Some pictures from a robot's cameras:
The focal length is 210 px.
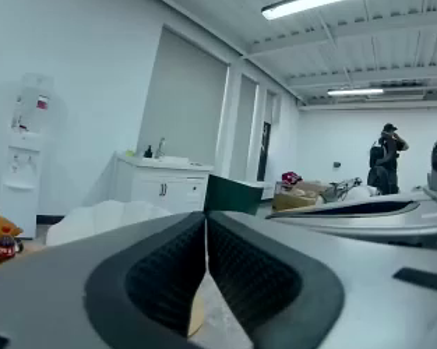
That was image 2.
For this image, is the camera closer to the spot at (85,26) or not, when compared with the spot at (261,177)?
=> Yes
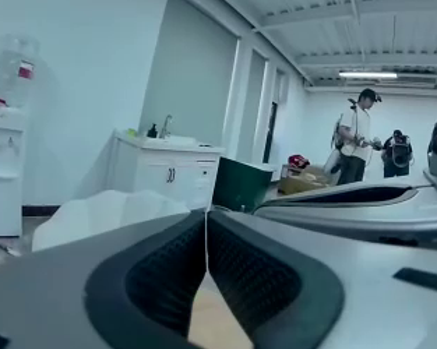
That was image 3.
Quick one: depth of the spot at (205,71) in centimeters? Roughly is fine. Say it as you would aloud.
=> Two hundred forty-five centimetres
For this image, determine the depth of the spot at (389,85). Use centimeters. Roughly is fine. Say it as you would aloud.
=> Three hundred fifty-nine centimetres
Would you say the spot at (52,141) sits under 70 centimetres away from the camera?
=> No
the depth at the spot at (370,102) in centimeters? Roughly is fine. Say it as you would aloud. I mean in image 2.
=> Three hundred ninety-four centimetres
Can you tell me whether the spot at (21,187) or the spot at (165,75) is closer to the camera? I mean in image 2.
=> The spot at (21,187)
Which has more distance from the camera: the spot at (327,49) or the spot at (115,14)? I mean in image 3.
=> The spot at (327,49)
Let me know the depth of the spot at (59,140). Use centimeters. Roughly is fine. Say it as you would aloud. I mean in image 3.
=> One hundred thirty-eight centimetres
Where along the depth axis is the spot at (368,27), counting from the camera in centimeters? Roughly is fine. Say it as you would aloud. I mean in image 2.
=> One hundred ninety-two centimetres
